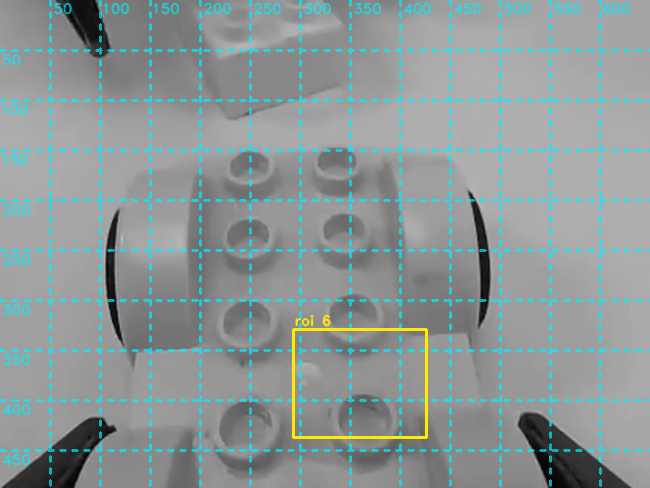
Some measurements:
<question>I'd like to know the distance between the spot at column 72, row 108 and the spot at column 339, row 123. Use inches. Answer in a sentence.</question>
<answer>The direct distance between the spot at column 72, row 108 and the spot at column 339, row 123 works out to 2.8 inches.</answer>
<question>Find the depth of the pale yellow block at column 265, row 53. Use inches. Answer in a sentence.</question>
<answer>The distance between the camera and the pale yellow block at column 265, row 53 comes out to 5.6 inches.</answer>
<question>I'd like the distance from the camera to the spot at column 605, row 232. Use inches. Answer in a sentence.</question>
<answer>From the viewpoint of this photo, the spot at column 605, row 232 is 5.2 inches away.</answer>
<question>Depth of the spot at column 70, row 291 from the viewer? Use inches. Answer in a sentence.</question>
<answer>The image puts the spot at column 70, row 291 at a depth of 4.8 inches.</answer>
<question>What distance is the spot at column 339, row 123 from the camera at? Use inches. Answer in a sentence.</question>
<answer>Looking through the camera, the spot at column 339, row 123 is about 6.0 inches away.</answer>
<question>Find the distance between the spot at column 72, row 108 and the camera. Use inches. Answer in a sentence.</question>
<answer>Relative to the camera, the spot at column 72, row 108 sits at a depth of 6.2 inches.</answer>
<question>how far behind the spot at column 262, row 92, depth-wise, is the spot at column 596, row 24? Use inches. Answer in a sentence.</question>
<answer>The extra depth of the spot at column 596, row 24 over the spot at column 262, row 92 is 1.1 inches.</answer>
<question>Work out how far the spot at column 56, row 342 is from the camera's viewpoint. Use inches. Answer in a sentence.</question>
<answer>Measured from the camera, the spot at column 56, row 342 is 4.6 inches away.</answer>
